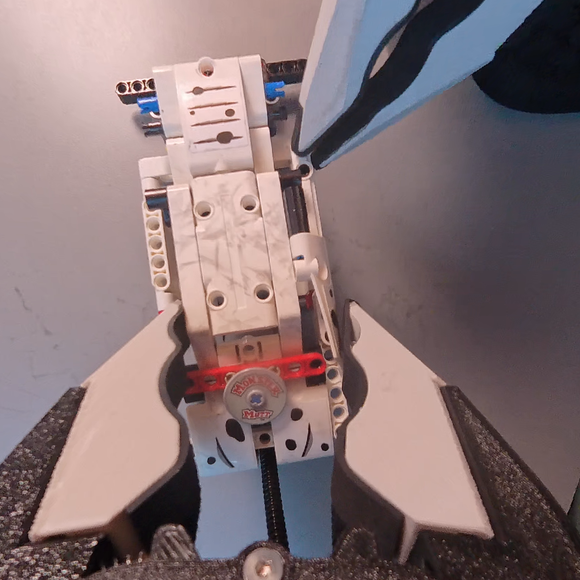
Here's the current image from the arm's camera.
Question: In terms of depth, which comes first from the camera: pixel 440,79 or pixel 480,370? Answer in a sentence.
Answer: Pixel 440,79 is closer to the camera.

Question: Pixel 329,192 or pixel 338,366: which one is farther away from the camera? Tell me briefly.
Answer: Probably pixel 329,192.

Question: Now find how far pixel 440,79 is from pixel 522,259. Answer in a sentence.
Answer: I'd say 143 mm.

Question: What's the distance between pixel 338,366 and pixel 480,370? Tell me briefly.
Answer: About 130 mm.

Question: Which sits further from the lens, pixel 98,344 or pixel 293,359? Answer in a sentence.
Answer: Pixel 98,344 is further.

Question: How much distance separates the camera from pixel 522,259? Tell me briefly.
Answer: Roughly 229 mm from the viewpoint.

Question: How far from pixel 293,359 is pixel 98,344? Tell me briefly.
Answer: 135 mm or so.

